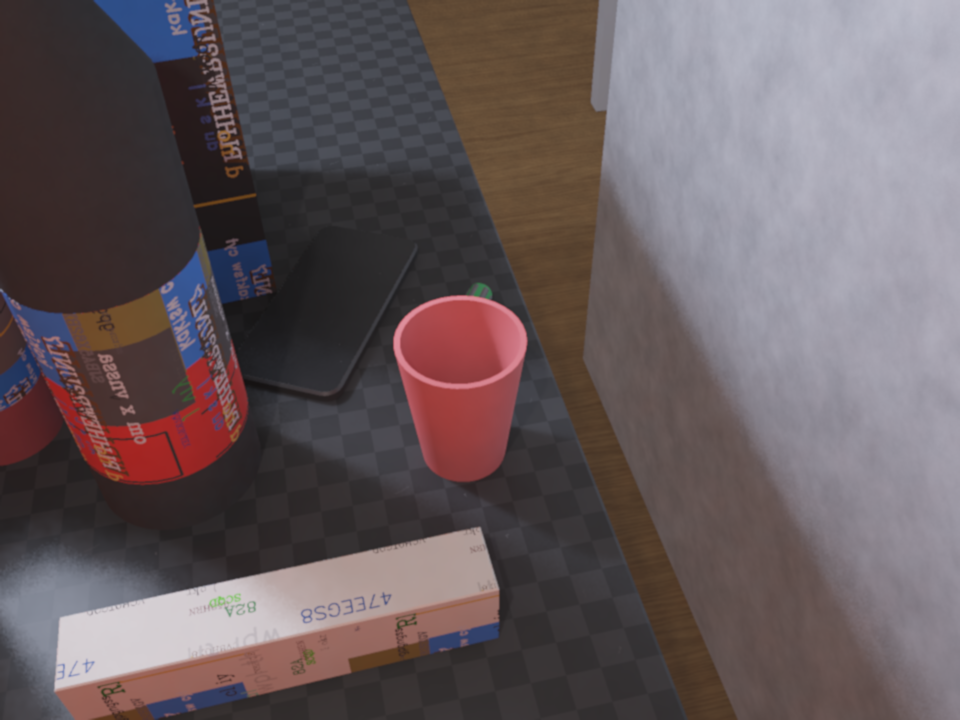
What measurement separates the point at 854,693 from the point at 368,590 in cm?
67.9

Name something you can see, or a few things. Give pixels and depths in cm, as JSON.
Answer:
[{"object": "box", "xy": [277, 629], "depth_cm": 40.3}]

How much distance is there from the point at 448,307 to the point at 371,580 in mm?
150

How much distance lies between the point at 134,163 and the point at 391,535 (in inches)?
9.07

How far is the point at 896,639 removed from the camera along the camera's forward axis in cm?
81.6

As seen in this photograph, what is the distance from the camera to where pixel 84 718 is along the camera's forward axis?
40.5 cm

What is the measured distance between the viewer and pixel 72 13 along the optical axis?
0.331 m

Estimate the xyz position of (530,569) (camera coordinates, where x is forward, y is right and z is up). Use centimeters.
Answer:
(47.4, 2.6, -10.7)

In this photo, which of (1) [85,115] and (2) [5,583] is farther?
(2) [5,583]

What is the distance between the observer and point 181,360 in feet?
1.389

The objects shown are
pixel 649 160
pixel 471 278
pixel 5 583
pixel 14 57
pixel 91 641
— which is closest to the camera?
pixel 14 57

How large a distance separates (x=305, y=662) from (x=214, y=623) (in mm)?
45

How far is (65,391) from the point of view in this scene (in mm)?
423

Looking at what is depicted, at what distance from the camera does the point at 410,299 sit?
62.0cm

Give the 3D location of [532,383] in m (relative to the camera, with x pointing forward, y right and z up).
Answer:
(0.565, 0.032, -0.014)

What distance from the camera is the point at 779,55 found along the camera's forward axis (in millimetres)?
847

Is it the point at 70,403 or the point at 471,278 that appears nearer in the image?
the point at 70,403

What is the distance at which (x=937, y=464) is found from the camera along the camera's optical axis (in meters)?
0.717
